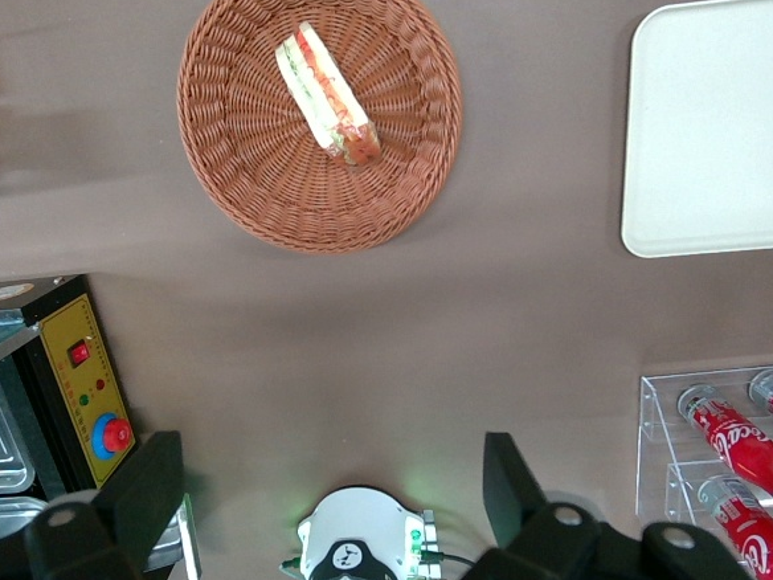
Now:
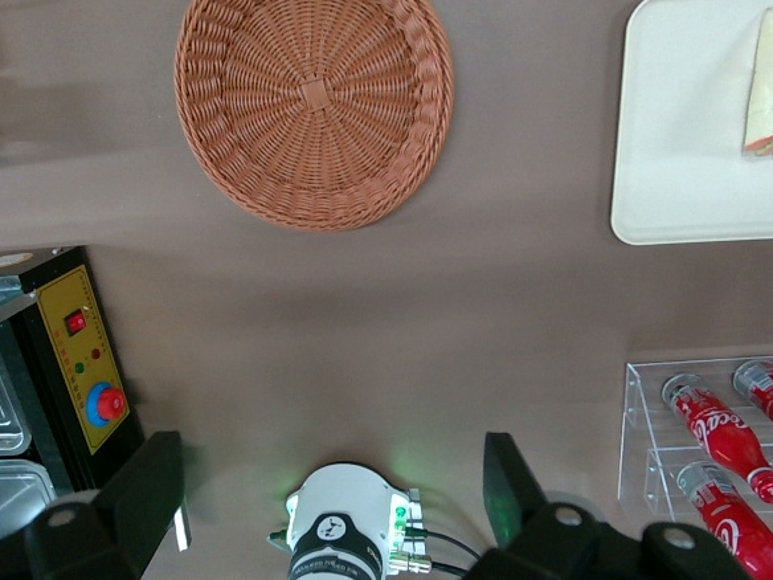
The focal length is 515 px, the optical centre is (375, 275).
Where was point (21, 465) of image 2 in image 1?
[25, 502]
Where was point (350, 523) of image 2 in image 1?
[366, 550]
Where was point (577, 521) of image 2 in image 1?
on the gripper
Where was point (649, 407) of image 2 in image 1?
[666, 420]
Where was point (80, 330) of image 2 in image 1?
[83, 361]
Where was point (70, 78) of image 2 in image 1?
[70, 105]
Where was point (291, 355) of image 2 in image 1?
[300, 379]
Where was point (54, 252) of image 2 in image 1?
[56, 282]
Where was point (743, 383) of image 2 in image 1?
[759, 393]
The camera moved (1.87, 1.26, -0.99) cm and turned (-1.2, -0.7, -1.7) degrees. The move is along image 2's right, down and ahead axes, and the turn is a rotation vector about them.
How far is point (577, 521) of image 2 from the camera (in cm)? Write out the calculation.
Match in image 1: it moves with the camera, so can't triangulate
Estimated depth ≈ 10.2 cm
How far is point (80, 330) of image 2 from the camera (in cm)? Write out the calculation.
Match in image 1: (83, 361)
Lens distortion: small
Corrected for the turn = (83, 361) rotated by (1.2, 0.7, 1.7) degrees = (90, 341)
Parallax in y = 341 − 330 = 11 px
Pixels from centre = 341 − 275 = 66 px
Depth = (focal length × move down − pixels from centre × move ahead) / parallax = (515 × 1.26 − 66 × (-0.99)) / 11 = (648.9 − (-65.34)) / 11 = 714.24 / 11 = 64.9 cm
